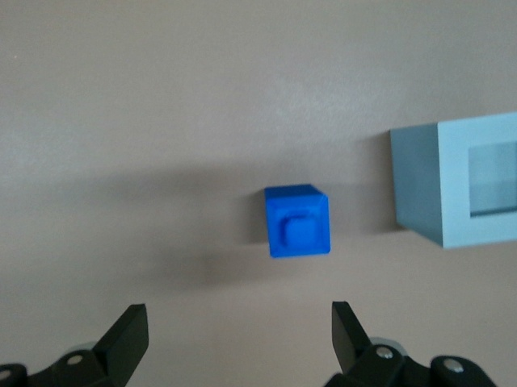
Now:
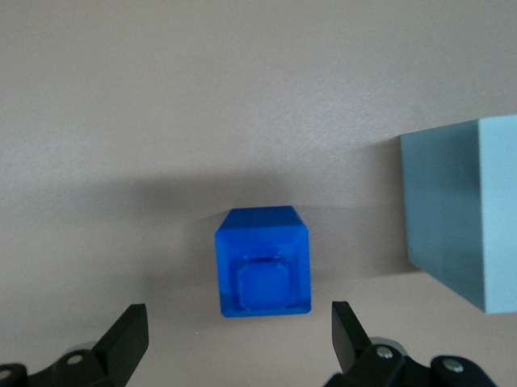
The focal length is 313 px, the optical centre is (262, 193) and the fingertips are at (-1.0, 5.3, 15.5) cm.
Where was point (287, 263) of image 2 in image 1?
[316, 219]
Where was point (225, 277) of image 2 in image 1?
[275, 230]
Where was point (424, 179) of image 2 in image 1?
[406, 162]
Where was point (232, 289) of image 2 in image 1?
[280, 238]
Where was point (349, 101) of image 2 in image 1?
[352, 105]
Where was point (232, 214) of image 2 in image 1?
[271, 190]
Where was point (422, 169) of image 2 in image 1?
[404, 155]
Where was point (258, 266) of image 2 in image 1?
[297, 222]
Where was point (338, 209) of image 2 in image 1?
[345, 185]
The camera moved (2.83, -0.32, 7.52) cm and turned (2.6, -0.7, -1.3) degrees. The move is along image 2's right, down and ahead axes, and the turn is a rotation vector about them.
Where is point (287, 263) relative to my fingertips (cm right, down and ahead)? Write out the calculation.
Same point in image 1: (316, 219)
Lens distortion: small
Corrected for the turn = (316, 219) rotated by (-2.6, 0.7, 1.3) degrees = (319, 235)
Parallax in x = 319 - 287 = 32 px
Pixels from centre = 319 - 262 = 57 px
Depth = (focal length × move right - pixels from centre × move ahead) / parallax = (313 × 2.83 - 57 × 7.52) / 32 = (885.79 - 428.64) / 32 = 457.15 / 32 = 14.3 cm
Right of the camera = (x - centre x) × depth / focal length = (287 - 262) × 14.3 / 313 = 1.1 cm
Down from the camera = (y - centre y) × depth / focal length = (263 - 193) × 14.3 / 313 = 3.2 cm
From the fingertips = (right, down, depth) - fingertips = (1.1, 3.2, 14.3) - (-1.0, 5.3, 15.5) = (2.1, -2.1, -1.2) cm
Between the fingers? no
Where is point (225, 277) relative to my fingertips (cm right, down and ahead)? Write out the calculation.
Same point in image 1: (275, 230)
Lens distortion: small
Corrected for the turn = (275, 230) rotated by (-2.6, 0.7, 1.3) degrees = (278, 245)
Parallax in x = 278 - 225 = 53 px
Pixels from centre = 278 - 262 = 16 px
Depth = (focal length × move right - pixels from centre × move ahead) / parallax = (313 × 2.83 - 16 × 7.52) / 53 = (885.79 - 120.32) / 53 = 765.47 / 53 = 14.4 cm
Right of the camera = (x - centre x) × depth / focal length = (225 - 262) × 14.4 / 313 = -1.7 cm
Down from the camera = (y - centre y) × depth / focal length = (277 - 193) × 14.4 / 313 = 3.9 cm
From the fingertips = (right, down, depth) - fingertips = (-1.7, 3.9, 14.4) - (-1.0, 5.3, 15.5) = (-0.7, -1.4, -1.1) cm
Between the fingers? maybe
